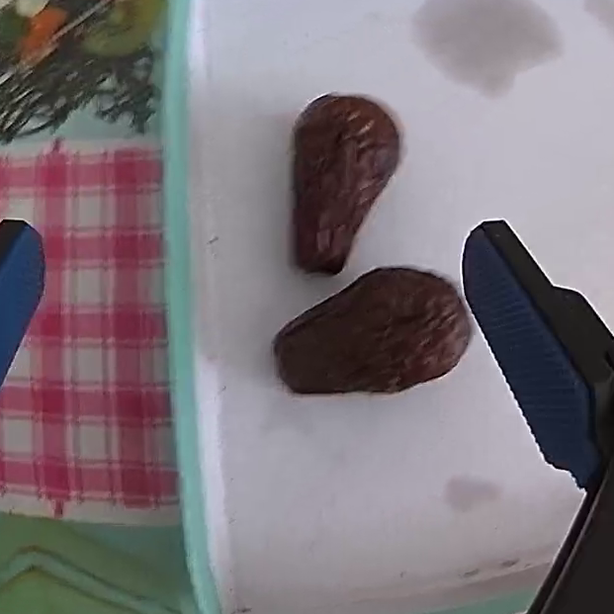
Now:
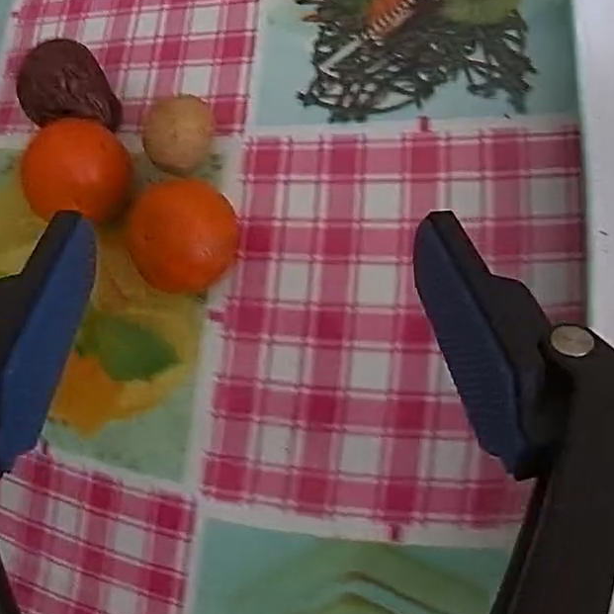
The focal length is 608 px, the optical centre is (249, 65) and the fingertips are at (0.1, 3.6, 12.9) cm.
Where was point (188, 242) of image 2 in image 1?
out of view
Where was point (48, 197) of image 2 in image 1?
out of view
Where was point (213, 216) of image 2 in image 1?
out of view
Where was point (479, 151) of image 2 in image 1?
[102, 169]
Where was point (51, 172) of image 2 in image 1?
out of view
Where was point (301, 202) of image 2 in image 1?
out of view
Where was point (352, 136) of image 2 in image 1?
out of view
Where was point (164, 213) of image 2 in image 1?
out of view
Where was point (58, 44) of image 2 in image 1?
out of view
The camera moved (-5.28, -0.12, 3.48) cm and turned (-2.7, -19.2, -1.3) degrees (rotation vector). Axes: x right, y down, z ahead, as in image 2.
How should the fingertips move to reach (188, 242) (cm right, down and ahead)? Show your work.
Match in image 1: out of view, so can't triangulate
Depth ≈ 17.0 cm
Right of the camera ≈ -1.8 cm
Down from the camera ≈ 5.1 cm
From the fingertips = (right, down, depth) - fingertips = (-1.8, 5.1, 17.0) - (0.1, 3.6, 12.9) = (-1.9, 1.5, 4.1) cm
Between the fingers? no
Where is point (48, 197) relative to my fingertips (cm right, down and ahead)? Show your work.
Match in image 1: out of view, so can't triangulate
Depth ≈ 19.1 cm
Right of the camera ≈ -6.7 cm
Down from the camera ≈ 4.4 cm
From the fingertips = (right, down, depth) - fingertips = (-6.7, 4.4, 19.1) - (0.1, 3.6, 12.9) = (-6.8, 0.8, 6.2) cm
Between the fingers? no
